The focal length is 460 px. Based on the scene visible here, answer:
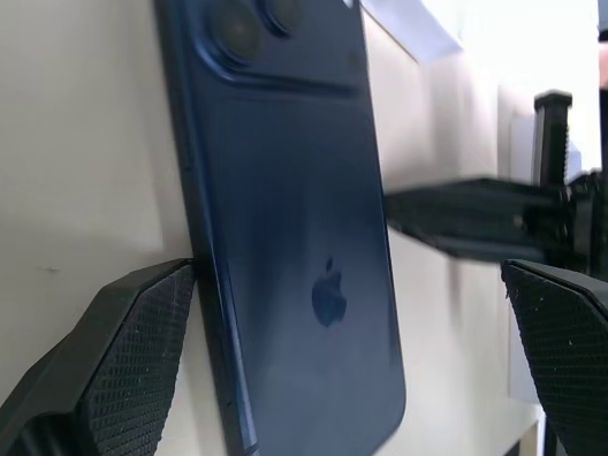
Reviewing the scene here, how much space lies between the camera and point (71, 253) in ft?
0.271

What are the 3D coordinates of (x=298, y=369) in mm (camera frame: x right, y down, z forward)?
(-1, 34, 109)

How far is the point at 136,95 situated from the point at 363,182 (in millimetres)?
67

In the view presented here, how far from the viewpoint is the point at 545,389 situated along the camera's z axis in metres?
0.084

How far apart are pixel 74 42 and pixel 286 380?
8.3 cm

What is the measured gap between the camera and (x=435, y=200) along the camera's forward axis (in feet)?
0.509

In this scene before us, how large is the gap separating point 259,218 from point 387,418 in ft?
0.266

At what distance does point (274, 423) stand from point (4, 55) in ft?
0.292

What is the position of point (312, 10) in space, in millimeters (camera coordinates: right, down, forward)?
(2, -57, 119)

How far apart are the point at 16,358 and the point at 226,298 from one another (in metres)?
0.038

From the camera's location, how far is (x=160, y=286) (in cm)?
8.2

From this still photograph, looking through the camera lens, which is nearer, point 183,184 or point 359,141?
point 183,184

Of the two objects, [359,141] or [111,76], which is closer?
[111,76]

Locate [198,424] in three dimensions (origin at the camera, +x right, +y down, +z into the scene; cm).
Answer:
(-2.3, 4.3, 9.7)

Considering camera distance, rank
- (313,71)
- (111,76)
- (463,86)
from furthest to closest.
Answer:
(463,86)
(313,71)
(111,76)

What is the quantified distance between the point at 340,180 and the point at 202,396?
65mm

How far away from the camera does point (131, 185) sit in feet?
0.296

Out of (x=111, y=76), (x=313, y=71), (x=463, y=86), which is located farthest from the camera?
(x=463, y=86)

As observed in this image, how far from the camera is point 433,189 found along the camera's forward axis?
0.155 metres

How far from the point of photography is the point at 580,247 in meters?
0.171

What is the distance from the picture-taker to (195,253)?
0.320ft

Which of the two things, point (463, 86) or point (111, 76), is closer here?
point (111, 76)

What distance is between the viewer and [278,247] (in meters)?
0.106
